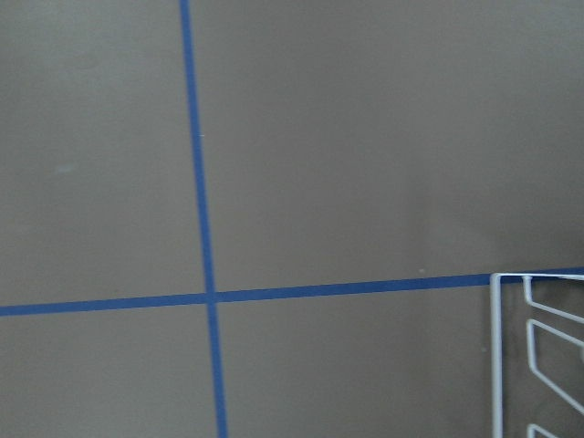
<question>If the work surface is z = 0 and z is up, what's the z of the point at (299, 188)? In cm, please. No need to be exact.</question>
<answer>0 cm</answer>
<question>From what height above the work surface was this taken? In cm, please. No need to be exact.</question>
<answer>40 cm</answer>
